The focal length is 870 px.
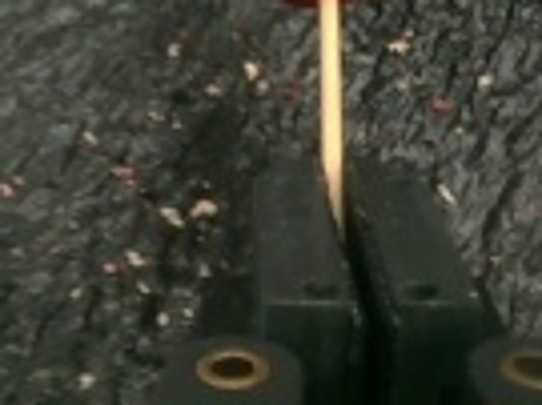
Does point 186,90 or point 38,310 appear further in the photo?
point 186,90

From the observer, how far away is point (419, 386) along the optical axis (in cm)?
7.8

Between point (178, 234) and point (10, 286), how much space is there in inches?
1.15

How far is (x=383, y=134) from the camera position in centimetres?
16.4

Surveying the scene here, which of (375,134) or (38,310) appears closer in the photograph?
(38,310)

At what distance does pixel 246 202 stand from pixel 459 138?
1.70 inches

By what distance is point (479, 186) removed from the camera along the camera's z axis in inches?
6.36

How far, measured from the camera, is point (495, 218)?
15.9cm

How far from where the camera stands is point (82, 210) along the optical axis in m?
0.147

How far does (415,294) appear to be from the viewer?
8.1cm

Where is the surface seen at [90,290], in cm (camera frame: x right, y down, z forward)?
(-2.9, 1.4, 14.1)

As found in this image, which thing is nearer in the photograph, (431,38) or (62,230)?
(62,230)

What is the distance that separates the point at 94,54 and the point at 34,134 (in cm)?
2.0

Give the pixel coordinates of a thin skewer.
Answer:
(327, 94)

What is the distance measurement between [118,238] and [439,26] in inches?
3.07

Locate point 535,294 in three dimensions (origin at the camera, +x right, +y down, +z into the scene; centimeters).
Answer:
(4.6, 1.6, 15.3)

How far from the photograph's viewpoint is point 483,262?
0.508 feet

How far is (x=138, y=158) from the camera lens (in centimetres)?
15.4
